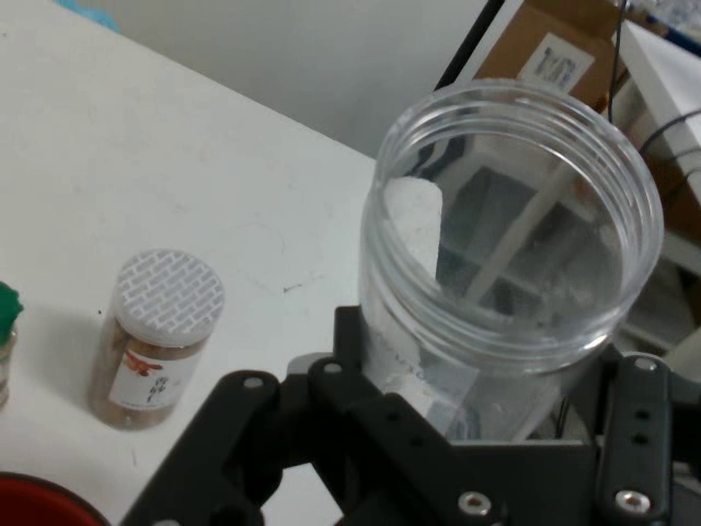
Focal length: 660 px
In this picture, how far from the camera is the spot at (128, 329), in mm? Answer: 382 mm
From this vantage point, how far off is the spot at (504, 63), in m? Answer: 1.193 m
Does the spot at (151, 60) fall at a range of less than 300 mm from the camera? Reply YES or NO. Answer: NO
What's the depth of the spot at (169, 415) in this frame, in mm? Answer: 472 mm
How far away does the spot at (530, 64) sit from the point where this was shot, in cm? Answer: 119.1 cm
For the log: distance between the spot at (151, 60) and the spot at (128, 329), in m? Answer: 0.459 m
